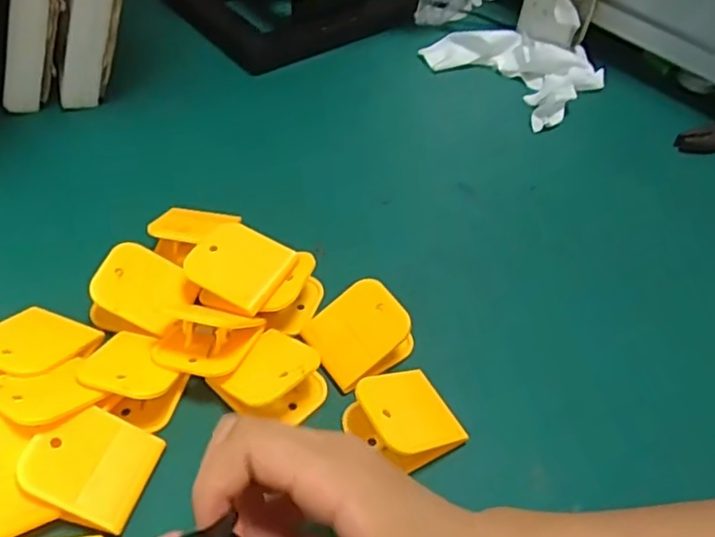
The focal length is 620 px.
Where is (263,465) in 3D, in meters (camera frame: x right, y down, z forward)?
(-0.033, 0.069, 0.217)

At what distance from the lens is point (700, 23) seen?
527 millimetres

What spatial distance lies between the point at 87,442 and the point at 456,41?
45.7cm

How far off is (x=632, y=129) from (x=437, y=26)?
0.708 ft

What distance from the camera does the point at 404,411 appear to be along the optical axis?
1.043 ft

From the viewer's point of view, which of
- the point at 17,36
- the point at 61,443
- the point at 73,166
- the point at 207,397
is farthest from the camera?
the point at 73,166

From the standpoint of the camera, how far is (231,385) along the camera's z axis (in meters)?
0.329

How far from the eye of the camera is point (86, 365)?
323 mm

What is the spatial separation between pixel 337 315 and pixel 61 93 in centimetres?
30.0

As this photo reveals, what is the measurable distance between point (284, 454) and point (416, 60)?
1.465 ft

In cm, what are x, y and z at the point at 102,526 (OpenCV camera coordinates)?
(-11.7, 11.8, 28.5)

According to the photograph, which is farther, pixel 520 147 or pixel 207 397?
pixel 520 147

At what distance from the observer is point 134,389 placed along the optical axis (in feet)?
1.016

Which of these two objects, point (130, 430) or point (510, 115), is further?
point (510, 115)

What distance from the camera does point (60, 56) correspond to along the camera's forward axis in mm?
466

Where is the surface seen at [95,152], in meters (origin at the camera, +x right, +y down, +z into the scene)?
(-0.209, -0.093, 0.501)

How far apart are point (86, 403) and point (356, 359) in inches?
5.49

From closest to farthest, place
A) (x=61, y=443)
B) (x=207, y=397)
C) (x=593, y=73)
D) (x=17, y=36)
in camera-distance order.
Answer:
1. (x=61, y=443)
2. (x=207, y=397)
3. (x=17, y=36)
4. (x=593, y=73)

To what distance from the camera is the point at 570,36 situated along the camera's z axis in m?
0.559

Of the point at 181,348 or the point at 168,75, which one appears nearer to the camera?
the point at 181,348

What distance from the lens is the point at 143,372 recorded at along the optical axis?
320 millimetres

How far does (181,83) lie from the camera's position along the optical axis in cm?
53.1

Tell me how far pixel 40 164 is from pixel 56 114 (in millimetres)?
41
